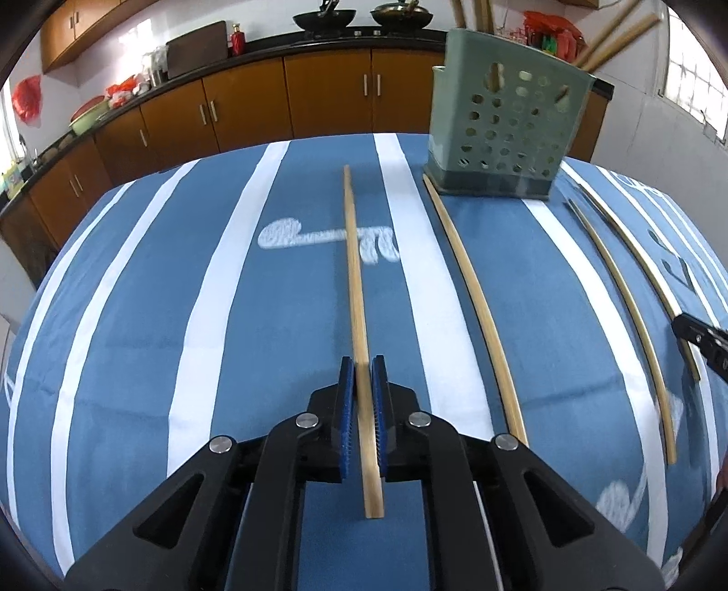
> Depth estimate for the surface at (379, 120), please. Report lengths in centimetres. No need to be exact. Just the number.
114
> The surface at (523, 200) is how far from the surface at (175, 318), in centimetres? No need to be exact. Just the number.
30
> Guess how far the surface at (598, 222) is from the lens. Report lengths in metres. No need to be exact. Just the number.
0.21
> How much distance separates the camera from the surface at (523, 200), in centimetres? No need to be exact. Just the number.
22
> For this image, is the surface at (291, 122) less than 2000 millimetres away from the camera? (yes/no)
yes
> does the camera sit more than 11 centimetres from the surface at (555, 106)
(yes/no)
yes
